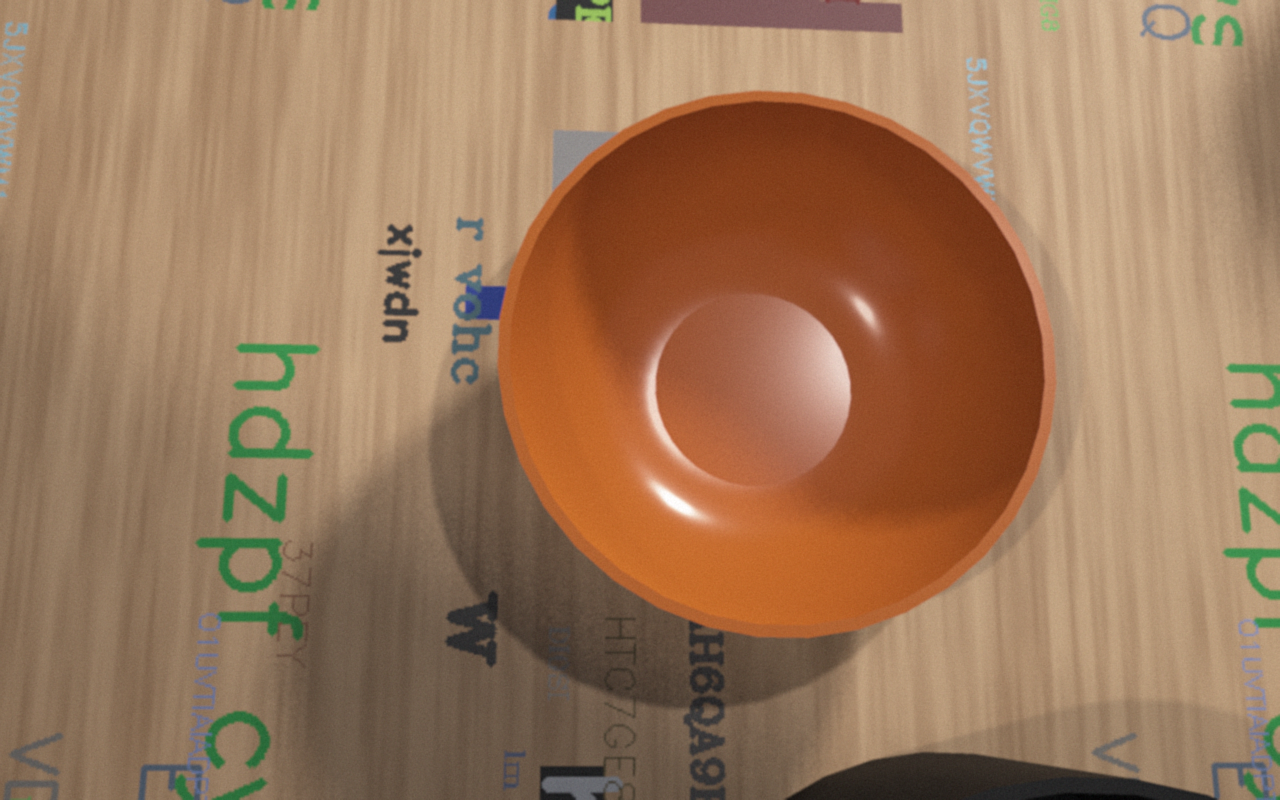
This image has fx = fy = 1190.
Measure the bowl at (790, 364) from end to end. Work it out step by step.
Actual size ≈ 14.2 cm
Endpoints: (498, 352), (1055, 376)
Apparent size = √((1055 - 498)² + (376 - 352)²) = 558 px
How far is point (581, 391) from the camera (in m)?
0.33
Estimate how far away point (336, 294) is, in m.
0.34
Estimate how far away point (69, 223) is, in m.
0.34
